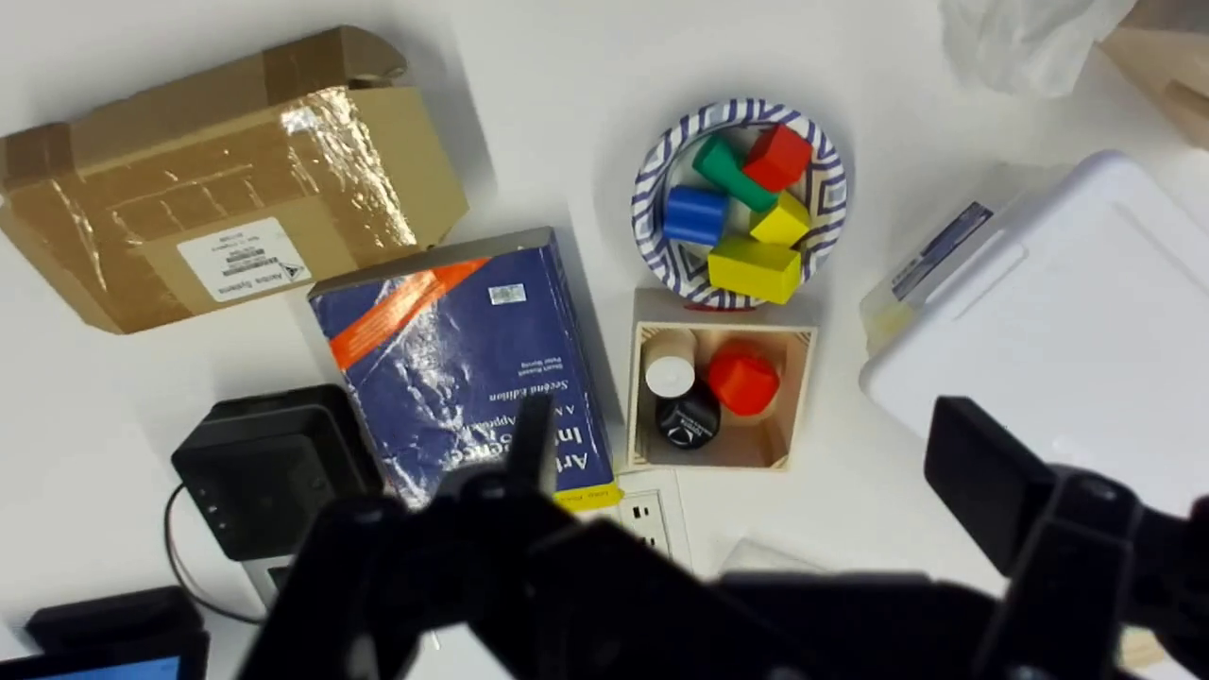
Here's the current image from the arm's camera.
Prompt: For a two-finger grasp, how wide is the red block? Answer in m. Answer in JSON.
Response: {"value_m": 0.041}

Prompt: dist the red block at (780, 158) to the patterned white plate at (649, 211)? Answer in m. Answer in JSON.
Response: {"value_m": 0.097}

Prompt: What's the distance from my viewpoint to the red block? Answer in m. Answer in JSON.
Response: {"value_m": 0.462}

